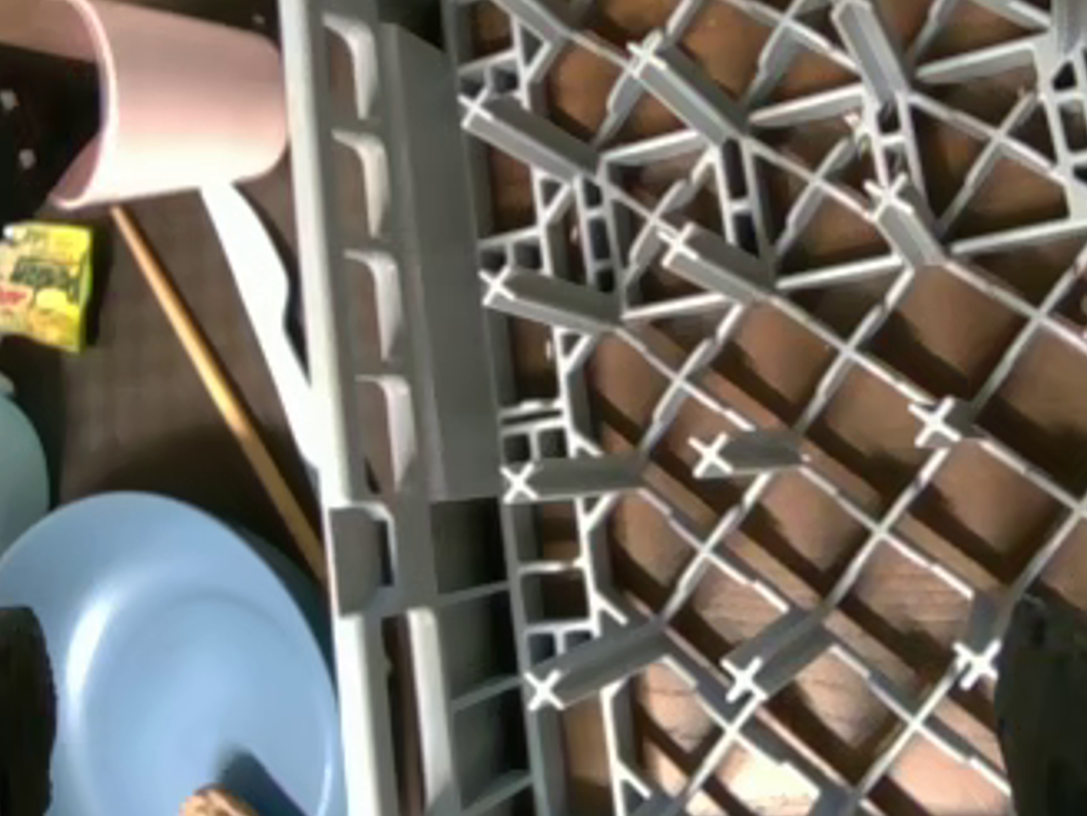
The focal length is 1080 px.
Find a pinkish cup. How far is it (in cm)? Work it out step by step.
Location: (193, 84)
Endpoints: (159, 14), (172, 189)
Size in pixels = sqrt((172 - 159)**2 + (189 - 14)**2) = 175 px
True size ~ 6.5 cm
Depth = focal length * true size / size in pixels = 1080 * 6.5 / 175 = 40.1 cm
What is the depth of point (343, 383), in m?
0.308
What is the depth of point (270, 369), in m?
0.435
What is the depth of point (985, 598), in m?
0.305
